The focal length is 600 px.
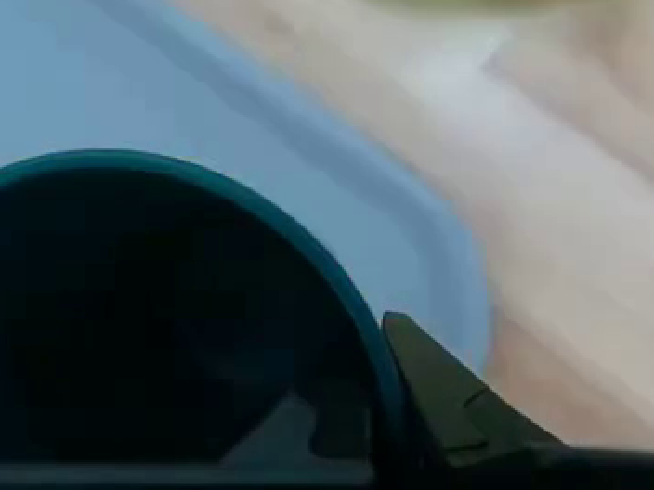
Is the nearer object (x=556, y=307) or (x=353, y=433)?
(x=353, y=433)

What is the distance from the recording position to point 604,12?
0.783 ft

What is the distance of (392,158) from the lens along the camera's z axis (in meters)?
0.253

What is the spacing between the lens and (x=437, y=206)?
232 millimetres

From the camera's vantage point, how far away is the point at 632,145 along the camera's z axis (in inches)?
9.33

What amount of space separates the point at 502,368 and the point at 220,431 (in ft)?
0.426

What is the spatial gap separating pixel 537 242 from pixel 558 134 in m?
0.043

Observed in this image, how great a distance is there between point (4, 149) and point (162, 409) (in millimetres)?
195

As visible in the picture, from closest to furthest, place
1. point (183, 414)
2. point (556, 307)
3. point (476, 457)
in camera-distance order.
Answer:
point (476, 457)
point (183, 414)
point (556, 307)

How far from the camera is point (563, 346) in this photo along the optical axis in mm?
241

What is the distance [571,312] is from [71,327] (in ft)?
0.610

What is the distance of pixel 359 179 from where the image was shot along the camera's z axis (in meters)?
0.245

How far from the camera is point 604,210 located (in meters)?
0.239

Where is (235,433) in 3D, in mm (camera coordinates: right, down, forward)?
(-25, 51, 163)

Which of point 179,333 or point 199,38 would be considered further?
point 199,38

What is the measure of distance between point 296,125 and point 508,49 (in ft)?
0.297

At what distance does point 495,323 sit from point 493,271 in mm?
21

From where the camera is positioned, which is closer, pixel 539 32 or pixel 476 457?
pixel 476 457

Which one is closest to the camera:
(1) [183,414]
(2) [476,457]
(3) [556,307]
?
(2) [476,457]

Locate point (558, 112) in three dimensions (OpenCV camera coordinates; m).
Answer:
(0.091, -0.052, 0.242)

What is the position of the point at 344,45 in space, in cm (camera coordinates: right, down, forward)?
(0.7, -8.5, 25.8)

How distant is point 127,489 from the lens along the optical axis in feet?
0.113

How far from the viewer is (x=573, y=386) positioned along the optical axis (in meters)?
0.241
